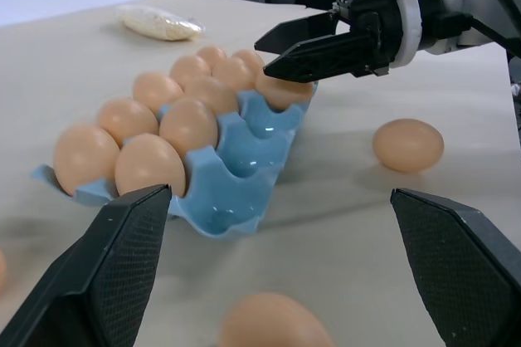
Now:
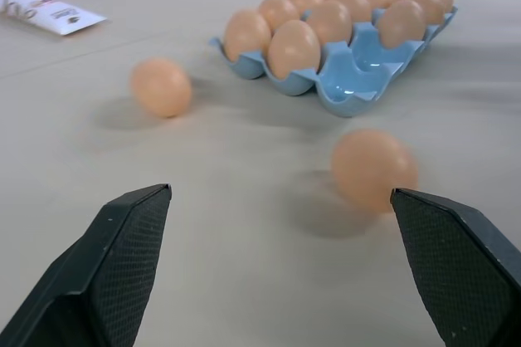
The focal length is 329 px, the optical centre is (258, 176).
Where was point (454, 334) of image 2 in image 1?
on the gripper
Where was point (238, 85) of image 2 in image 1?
[87, 217]
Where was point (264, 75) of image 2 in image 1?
hidden
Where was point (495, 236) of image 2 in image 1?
on the gripper
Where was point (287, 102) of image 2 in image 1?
hidden
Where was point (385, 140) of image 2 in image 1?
[283, 321]
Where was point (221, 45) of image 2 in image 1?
[51, 173]
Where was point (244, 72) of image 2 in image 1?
[91, 202]
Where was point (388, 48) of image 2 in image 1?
[262, 138]
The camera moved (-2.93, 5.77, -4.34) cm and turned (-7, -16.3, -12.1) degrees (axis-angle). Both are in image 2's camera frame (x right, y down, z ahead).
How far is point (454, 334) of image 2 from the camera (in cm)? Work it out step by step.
In image 1: it moves with the camera, so can't triangulate
Depth by eye ≈ 7.1 cm
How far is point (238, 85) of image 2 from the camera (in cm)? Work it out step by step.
In image 1: (87, 217)
Lens distortion: small
Corrected for the turn = (87, 217) rotated by (7, 16.3, 12.1) degrees = (193, 151)
Disparity in y = 151 − 85 = 66 px
Pixels from centre = 151 − 176 = -25 px
Depth = (focal length × move down − pixels from centre × move ahead) ÷ disparity = (329 × 5.77 − (-25) × (-4.34)) ÷ 66 = (1898.33 − 108.5) ÷ 66 = 1789.83 ÷ 66 = 27.1 cm
